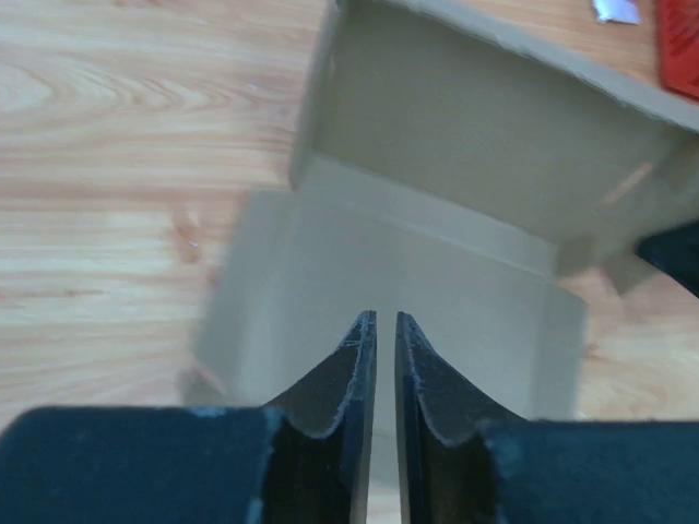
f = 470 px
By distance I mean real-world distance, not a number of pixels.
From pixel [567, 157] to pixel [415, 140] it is 9.0 centimetres.
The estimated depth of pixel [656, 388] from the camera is 32.9 centimetres.
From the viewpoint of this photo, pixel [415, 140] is 28.9 centimetres away.
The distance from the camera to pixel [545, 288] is 33.3 centimetres.
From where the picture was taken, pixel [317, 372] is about 9.7 centimetres away.
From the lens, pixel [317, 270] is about 30.4 centimetres away.
